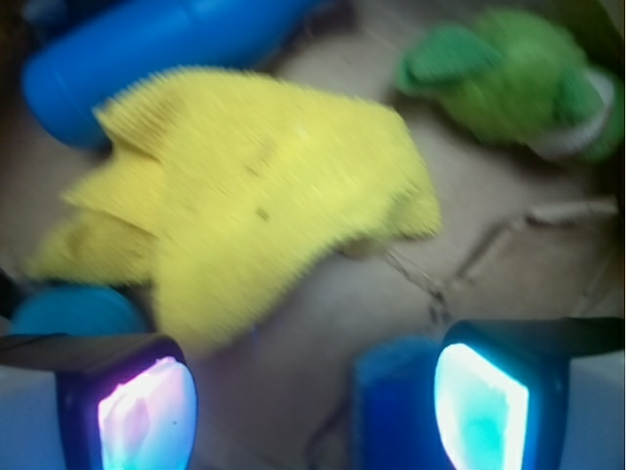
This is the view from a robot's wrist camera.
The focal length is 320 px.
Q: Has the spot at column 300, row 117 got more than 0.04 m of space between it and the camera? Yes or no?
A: yes
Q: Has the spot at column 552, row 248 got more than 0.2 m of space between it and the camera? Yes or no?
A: no
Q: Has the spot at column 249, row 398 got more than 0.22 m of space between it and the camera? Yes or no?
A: no
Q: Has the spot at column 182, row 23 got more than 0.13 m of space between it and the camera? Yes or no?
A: no
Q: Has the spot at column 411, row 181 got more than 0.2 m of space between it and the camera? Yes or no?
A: no
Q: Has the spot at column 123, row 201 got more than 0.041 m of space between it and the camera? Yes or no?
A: yes
